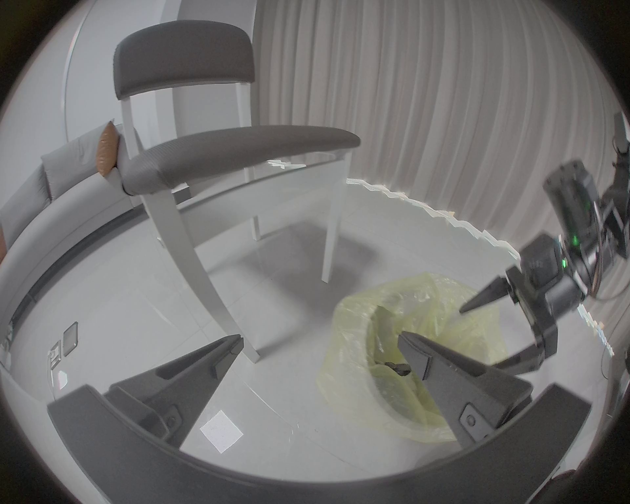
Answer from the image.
- estimated depth of the surface at (298, 102) (feet): 4
- estimated depth of the surface at (367, 200) (feet): 4
- estimated depth of the surface at (363, 148) (feet): 4
